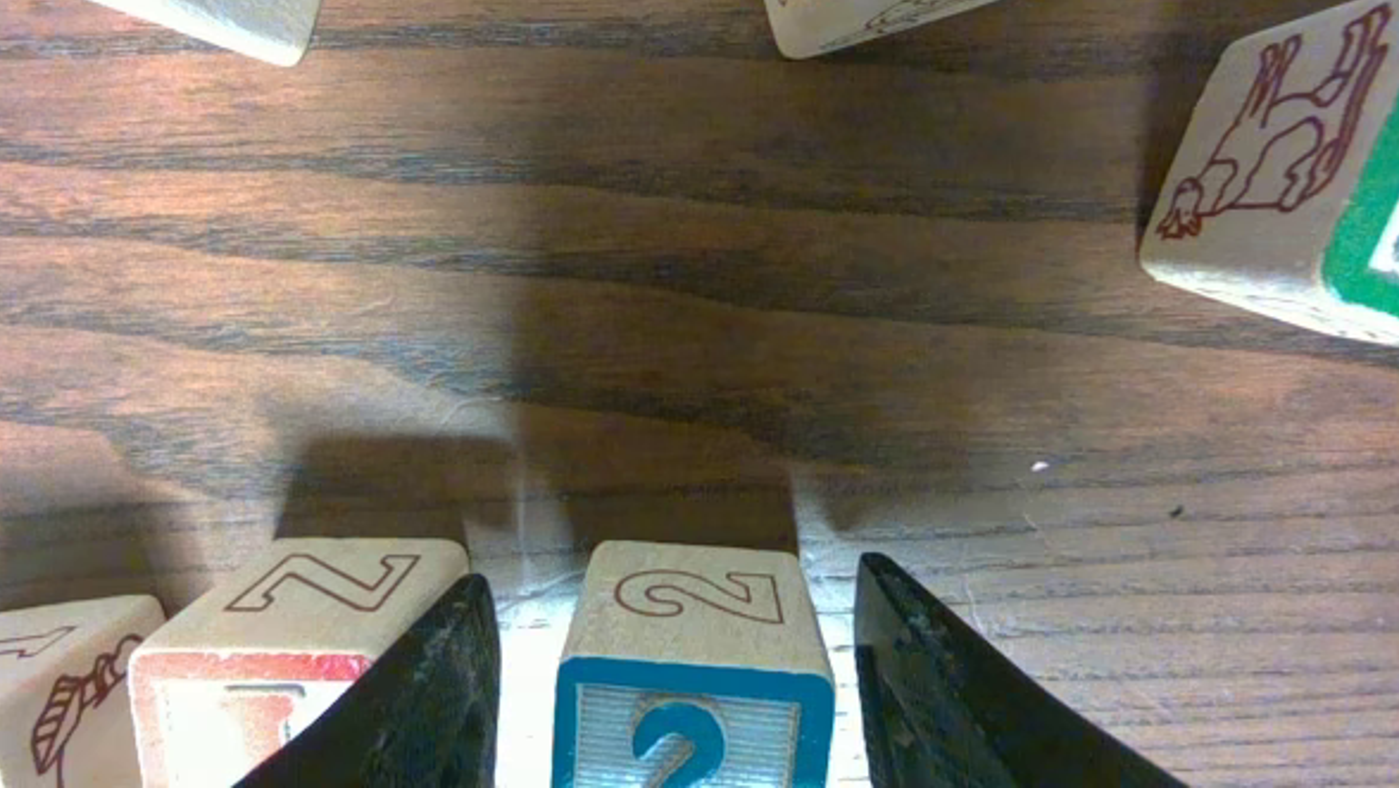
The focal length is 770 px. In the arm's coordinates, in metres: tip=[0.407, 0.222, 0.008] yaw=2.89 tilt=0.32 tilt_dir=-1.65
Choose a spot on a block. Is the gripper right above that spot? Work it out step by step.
Block: pixel (693, 672)
Where the gripper would land: (654, 639)
Gap right in the image ≈ 0.005 m
Gap up in the image ≈ 0.004 m
Image right, in the arm's axes = (cos(yaw), sin(yaw)) = (cos(2.89), sin(2.89)) = (-0.969, 0.249)
Image up, in the arm's axes = (-sin(yaw), cos(yaw)) = (-0.249, -0.969)
Move = gap right × image right + gap up × image up = 0.005 × (-0.969, 0.249) + 0.004 × (-0.249, -0.969) = (-0.006, -0.003) m
Target = tip + move = (0.407, 0.222) + (-0.006, -0.003) = (0.401, 0.219) m
Length of the move = √((-0.006)² + (-0.003)²) = 0.007 m
Lined up (within 0.02 m)? 0.007 < 0.02, so yes
